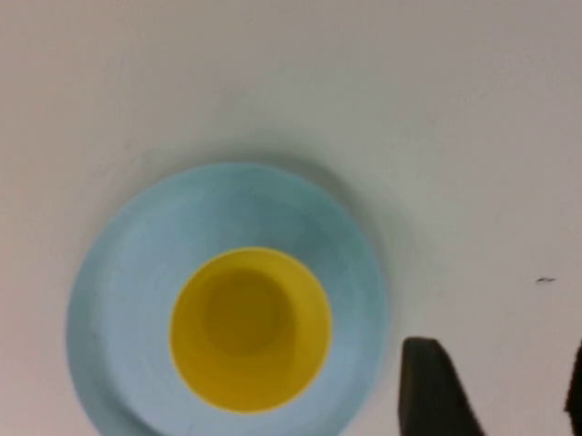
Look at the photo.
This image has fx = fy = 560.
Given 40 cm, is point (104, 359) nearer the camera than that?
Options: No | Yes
Yes
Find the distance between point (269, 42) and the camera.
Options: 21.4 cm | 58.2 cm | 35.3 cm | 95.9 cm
35.3 cm
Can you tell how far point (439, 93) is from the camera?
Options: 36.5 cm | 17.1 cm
36.5 cm
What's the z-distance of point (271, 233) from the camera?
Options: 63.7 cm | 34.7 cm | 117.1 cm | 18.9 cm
34.7 cm
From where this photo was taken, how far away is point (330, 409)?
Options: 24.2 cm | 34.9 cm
34.9 cm
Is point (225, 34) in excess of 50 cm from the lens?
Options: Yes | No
No
